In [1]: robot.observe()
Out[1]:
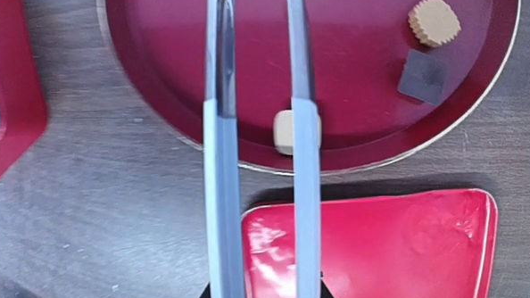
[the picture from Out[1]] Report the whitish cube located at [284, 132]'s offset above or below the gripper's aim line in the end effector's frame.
up by 0.012 m

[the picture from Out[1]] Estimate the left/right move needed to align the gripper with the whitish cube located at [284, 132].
right by 0.011 m

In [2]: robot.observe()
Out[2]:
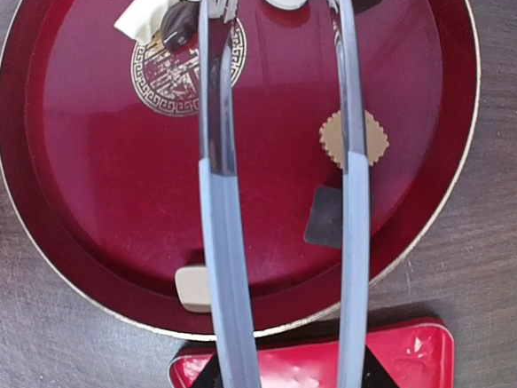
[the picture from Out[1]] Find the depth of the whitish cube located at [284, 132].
0.182 m

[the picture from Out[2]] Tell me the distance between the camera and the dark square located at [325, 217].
0.134 m

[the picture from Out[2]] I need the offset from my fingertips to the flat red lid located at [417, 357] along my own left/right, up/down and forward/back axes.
right by 0.080 m, then down by 0.076 m, then forward by 0.039 m

